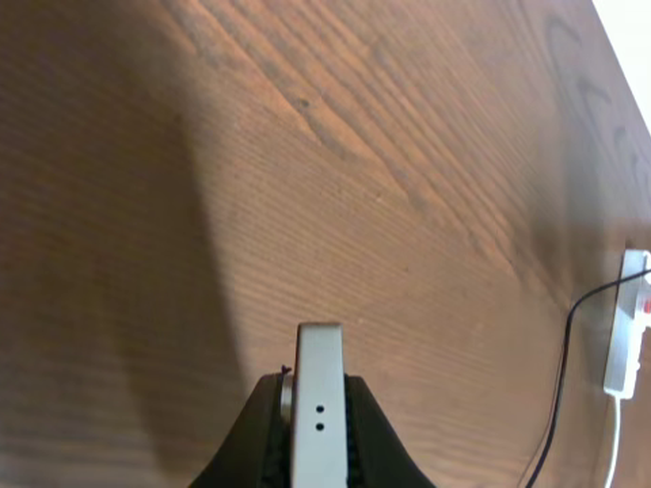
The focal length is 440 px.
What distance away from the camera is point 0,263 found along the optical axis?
0.485 feet

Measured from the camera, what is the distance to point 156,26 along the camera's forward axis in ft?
0.590

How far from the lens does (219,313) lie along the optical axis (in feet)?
0.670

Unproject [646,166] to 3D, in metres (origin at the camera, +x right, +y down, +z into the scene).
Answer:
(0.515, -0.125, 0.702)

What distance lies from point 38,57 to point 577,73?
1.707 ft

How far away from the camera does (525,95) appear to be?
0.405m

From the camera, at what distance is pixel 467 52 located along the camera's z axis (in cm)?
33.7

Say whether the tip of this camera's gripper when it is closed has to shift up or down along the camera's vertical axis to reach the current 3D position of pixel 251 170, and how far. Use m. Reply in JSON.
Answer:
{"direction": "up", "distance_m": 0.070}

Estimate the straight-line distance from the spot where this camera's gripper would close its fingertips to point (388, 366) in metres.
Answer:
0.204

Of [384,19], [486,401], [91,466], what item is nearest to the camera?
[91,466]

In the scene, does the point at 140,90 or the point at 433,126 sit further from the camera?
the point at 433,126

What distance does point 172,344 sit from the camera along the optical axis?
0.190 m

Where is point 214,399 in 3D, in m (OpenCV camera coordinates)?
(-0.052, 0.073, 0.205)

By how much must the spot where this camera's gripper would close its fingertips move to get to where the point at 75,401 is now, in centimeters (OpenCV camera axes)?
(-9.4, 2.6, 7.0)

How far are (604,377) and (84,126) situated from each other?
0.688 metres

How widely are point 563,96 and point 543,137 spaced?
7.1 centimetres

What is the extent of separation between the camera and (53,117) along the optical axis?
15.6cm

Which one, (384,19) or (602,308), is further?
(602,308)

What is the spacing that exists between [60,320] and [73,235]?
32 millimetres

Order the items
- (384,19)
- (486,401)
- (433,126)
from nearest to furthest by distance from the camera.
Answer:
(384,19) < (433,126) < (486,401)

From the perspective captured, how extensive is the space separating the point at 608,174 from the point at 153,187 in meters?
0.595

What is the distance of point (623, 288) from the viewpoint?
623mm

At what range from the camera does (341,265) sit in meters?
0.256

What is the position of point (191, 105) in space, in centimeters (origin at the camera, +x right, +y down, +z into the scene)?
(-5.8, -6.1, 19.1)

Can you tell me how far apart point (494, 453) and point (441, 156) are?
27.3 cm

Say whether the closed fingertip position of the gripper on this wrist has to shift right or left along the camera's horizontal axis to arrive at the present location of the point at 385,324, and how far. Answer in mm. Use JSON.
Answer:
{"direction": "right", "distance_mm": 40}

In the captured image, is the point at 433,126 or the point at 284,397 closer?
the point at 284,397
